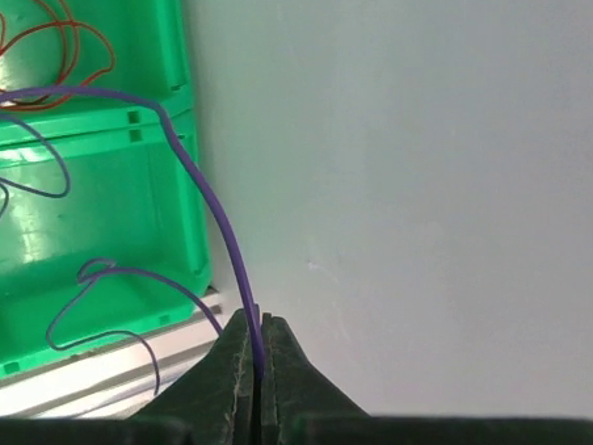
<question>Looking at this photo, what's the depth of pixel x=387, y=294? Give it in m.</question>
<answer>0.27 m</answer>
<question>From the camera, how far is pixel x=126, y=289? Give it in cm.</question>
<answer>37 cm</answer>
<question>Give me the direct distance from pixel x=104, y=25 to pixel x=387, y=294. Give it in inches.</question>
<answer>9 in</answer>
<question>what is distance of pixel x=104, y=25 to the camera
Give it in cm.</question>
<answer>35 cm</answer>
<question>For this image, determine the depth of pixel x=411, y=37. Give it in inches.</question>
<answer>9 in</answer>
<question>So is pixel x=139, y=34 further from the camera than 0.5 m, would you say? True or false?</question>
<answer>false</answer>
